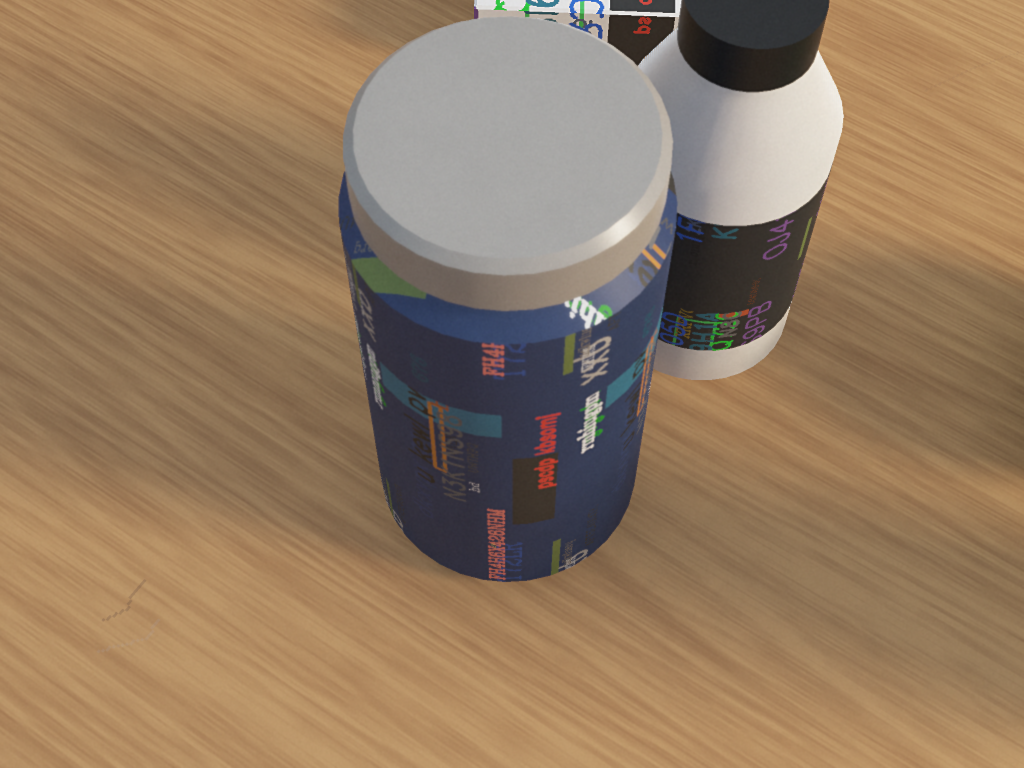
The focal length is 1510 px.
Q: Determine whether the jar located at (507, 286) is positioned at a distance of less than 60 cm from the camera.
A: yes
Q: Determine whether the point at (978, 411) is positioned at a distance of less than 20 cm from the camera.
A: no
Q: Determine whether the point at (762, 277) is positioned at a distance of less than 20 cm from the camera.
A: no
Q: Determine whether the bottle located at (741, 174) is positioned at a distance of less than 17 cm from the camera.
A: no
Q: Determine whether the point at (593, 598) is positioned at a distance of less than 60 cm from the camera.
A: yes
